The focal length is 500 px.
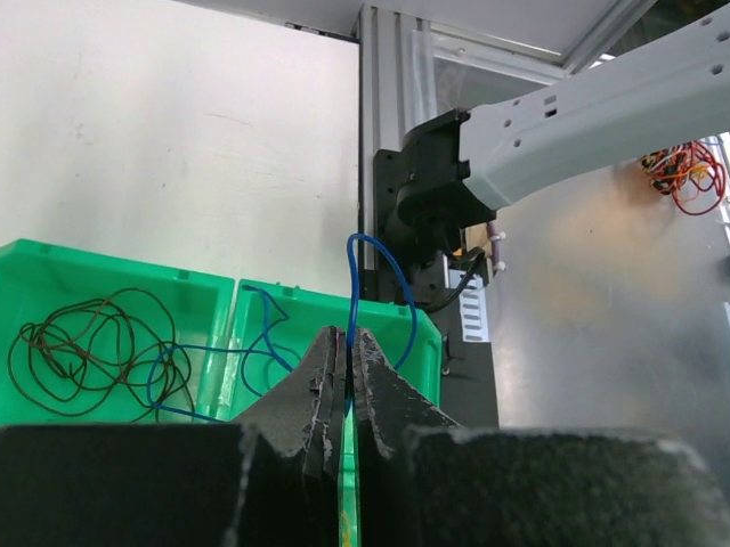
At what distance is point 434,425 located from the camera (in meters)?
0.075

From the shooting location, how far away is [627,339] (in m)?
0.541

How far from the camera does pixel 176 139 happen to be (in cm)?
45.6

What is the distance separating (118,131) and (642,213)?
1.958ft

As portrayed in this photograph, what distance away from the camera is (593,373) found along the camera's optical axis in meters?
0.511

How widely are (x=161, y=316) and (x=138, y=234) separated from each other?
77 millimetres

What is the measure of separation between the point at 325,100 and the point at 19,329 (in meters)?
0.352

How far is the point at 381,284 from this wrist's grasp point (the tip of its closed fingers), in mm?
316

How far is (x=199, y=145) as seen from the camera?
1.513ft

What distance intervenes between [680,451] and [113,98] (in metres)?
0.519

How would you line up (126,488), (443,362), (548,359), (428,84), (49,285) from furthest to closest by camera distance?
(428,84), (548,359), (443,362), (49,285), (126,488)

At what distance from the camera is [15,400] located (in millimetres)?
340

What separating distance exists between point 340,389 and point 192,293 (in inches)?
11.03

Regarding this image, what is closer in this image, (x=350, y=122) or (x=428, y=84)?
(x=350, y=122)

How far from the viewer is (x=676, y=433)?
1.695 feet

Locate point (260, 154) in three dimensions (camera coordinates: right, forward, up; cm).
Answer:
(-10.1, 47.9, 11.5)

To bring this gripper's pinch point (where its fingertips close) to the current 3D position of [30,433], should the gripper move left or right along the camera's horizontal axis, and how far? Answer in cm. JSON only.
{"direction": "left", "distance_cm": 1.8}

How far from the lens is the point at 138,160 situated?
1.434 ft

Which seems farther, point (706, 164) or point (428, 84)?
point (706, 164)

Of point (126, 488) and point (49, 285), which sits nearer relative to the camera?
point (126, 488)

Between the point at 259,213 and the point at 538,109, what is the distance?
0.834ft

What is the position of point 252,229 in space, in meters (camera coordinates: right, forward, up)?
(-0.102, 0.448, 0.040)

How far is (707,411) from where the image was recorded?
539 millimetres

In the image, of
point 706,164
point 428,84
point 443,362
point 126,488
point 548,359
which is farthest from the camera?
point 706,164

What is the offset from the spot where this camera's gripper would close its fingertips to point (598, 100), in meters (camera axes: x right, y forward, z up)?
(0.140, 0.141, 0.120)

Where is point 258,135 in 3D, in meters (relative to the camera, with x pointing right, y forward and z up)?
(-0.105, 0.485, 0.136)

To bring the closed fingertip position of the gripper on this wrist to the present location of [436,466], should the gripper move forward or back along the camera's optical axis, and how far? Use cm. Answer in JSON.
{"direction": "back", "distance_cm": 11.7}
